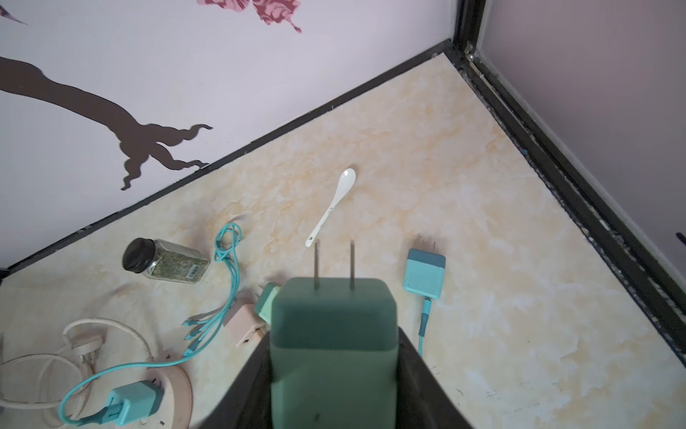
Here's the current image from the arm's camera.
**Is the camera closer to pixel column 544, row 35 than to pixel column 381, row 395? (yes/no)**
No

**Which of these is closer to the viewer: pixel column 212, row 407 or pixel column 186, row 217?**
Pixel column 212, row 407

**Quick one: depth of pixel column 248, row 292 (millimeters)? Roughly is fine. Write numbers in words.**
Three hundred sixty-three millimetres

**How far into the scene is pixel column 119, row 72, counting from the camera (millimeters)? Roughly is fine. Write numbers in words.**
Three hundred fifty-nine millimetres

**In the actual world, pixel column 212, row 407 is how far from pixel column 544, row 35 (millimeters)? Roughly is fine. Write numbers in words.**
Six hundred twenty millimetres

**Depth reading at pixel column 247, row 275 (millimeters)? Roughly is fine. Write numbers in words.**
Three hundred seventy-five millimetres

